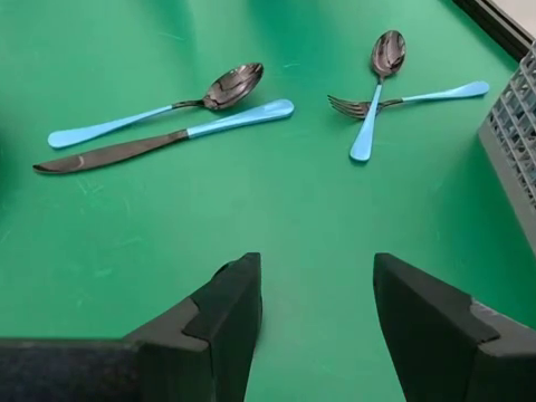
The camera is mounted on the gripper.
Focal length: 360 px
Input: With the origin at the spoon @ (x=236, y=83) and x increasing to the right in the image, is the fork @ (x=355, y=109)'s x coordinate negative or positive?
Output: positive
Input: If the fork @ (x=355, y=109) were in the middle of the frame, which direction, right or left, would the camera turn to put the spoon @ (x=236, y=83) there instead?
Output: left
